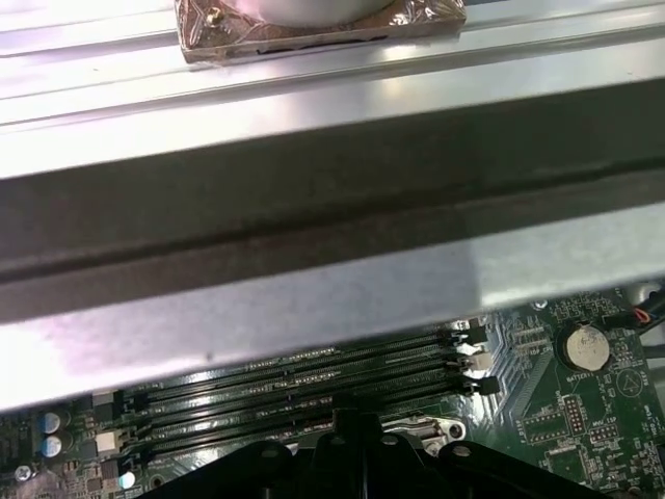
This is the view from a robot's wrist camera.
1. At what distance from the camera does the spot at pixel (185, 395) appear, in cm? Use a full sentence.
In camera coordinates, the spot at pixel (185, 395) has a depth of 17.3 cm.
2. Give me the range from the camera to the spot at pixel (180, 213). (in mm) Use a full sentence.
From the viewpoint of this photo, the spot at pixel (180, 213) is 36 mm away.
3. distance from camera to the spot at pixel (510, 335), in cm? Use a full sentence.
The spot at pixel (510, 335) lies at roughly 18.8 cm from the camera.
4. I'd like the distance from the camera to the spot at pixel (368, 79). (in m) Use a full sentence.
Along the camera's viewing axis, the spot at pixel (368, 79) is 0.228 m out.
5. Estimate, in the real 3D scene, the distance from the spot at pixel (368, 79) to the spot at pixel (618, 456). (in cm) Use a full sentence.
The straight-line distance between the spot at pixel (368, 79) and the spot at pixel (618, 456) is 22.1 cm.
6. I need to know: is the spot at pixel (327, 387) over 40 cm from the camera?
No.
